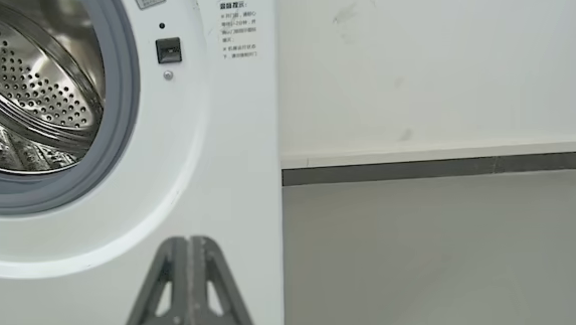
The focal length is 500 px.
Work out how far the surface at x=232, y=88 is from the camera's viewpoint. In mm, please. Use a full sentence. Measured from the camera, the surface at x=232, y=88 is 457 mm away.
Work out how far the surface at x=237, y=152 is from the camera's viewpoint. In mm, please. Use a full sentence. Measured from the camera, the surface at x=237, y=152 is 485 mm away.
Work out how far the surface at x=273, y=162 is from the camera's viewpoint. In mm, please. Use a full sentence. Measured from the camera, the surface at x=273, y=162 is 494 mm away.
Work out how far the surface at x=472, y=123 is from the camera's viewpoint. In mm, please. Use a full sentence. Measured from the camera, the surface at x=472, y=123 is 1152 mm away.
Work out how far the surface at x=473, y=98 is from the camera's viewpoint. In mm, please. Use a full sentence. Measured from the camera, the surface at x=473, y=98 is 1127 mm away.
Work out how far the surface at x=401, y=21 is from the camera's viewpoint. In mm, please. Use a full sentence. Measured from the camera, the surface at x=401, y=21 is 1046 mm away.
